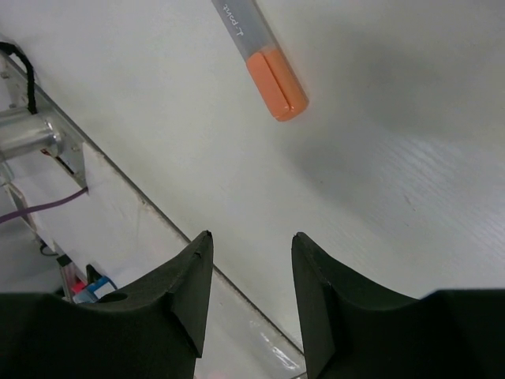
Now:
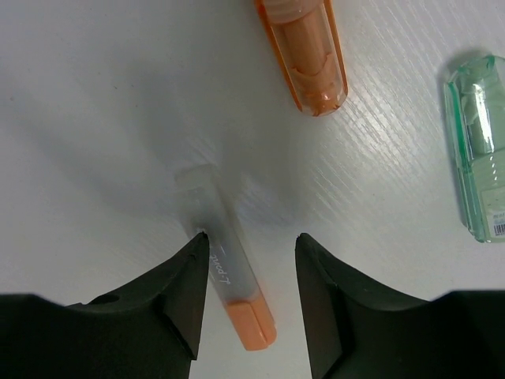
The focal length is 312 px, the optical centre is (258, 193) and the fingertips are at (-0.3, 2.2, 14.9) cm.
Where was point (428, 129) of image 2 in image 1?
out of view
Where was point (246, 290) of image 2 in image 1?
[259, 41]
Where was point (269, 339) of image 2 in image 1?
[297, 109]
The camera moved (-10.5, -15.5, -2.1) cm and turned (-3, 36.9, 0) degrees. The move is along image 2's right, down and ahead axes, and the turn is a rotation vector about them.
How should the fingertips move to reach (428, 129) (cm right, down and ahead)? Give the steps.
Same point in image 1: out of view, so can't triangulate
Depth by eye: about 13.0 cm
Right of the camera = (x - centre x) * depth / focal length = (428 - 258) * 13.0 / 312 = 7.1 cm
Down from the camera = (y - centre y) * depth / focal length = (129 - 193) * 13.0 / 312 = -2.7 cm
Offset = (right, down, depth) - fingertips = (7.1, -2.7, 13.0) - (-0.3, 2.2, 14.9) = (7.4, -4.9, -1.9) cm
Between the fingers? no
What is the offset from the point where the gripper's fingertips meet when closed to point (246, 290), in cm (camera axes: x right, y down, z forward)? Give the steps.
Same point in image 1: (259, 41)
Lens distortion: small
Corrected for the turn = (259, 41) rotated by (3, -36.9, 0) degrees = (21, -22)
Parallax in y = -22 - 290 = -312 px
Pixels from centre = -22 - 193 = -215 px
Depth = (focal length * move down - pixels from centre * move ahead) / parallax = (312 * (-15.5) - (-215) * (-2.1)) / (-312) = (-4836 - 451.5) / (-312) = -5287.5 / (-312) = 16.9 cm
Right of the camera = (x - centre x) * depth / focal length = (246 - 258) * 16.9 / 312 = -0.6 cm
Down from the camera = (y - centre y) * depth / focal length = (290 - 193) * 16.9 / 312 = 5.3 cm
Offset = (right, down, depth) - fingertips = (-0.6, 5.3, 16.9) - (-0.3, 2.2, 14.9) = (-0.3, 3.1, 2.0) cm
Between the fingers? no
